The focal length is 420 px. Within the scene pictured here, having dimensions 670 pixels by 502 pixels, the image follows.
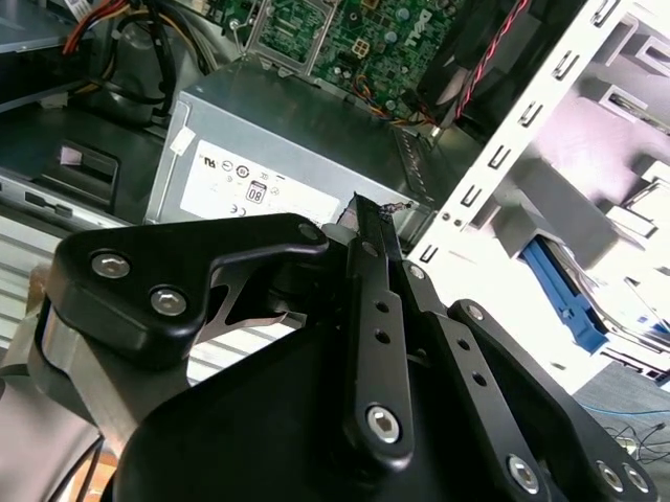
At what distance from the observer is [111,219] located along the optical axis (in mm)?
223

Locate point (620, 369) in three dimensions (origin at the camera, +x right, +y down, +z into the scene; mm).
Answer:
(1128, 477, 1614)

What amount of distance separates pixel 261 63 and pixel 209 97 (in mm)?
109

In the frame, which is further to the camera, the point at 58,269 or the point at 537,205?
the point at 537,205

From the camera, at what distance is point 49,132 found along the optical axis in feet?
0.934

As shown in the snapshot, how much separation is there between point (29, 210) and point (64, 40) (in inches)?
5.46

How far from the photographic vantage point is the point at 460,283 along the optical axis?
0.439 metres

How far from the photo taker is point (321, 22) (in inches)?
11.74

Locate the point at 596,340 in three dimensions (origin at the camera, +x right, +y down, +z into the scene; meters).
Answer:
(0.168, 0.059, 0.263)

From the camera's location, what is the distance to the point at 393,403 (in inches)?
2.66

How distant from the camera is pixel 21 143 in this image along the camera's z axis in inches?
10.00

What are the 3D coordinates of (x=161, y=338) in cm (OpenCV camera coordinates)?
(-2.8, 1.5, 6.7)

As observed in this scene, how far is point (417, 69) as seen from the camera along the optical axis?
0.314 meters

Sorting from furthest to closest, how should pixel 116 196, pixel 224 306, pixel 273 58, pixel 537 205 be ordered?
1. pixel 537 205
2. pixel 273 58
3. pixel 116 196
4. pixel 224 306

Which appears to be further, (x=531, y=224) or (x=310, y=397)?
(x=531, y=224)

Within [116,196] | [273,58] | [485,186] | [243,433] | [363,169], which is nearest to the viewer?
[243,433]

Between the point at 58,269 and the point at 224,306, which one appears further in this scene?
the point at 224,306

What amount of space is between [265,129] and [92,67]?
210 millimetres

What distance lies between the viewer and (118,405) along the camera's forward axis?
6.5cm

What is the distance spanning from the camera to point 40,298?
1.481ft

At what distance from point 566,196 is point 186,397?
1.048ft

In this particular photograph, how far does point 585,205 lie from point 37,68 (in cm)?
37.7

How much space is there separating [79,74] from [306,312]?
308 mm
